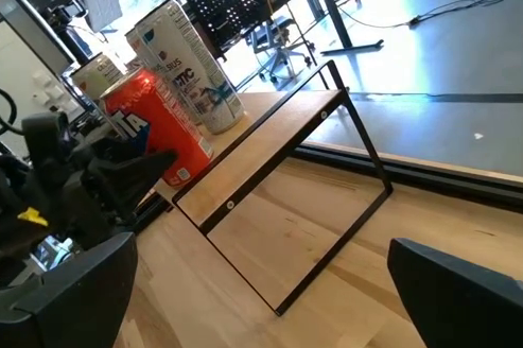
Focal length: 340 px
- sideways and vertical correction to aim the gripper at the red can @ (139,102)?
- Left by 4.1 inches, up by 0.8 inches.
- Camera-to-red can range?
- 12.8 inches.
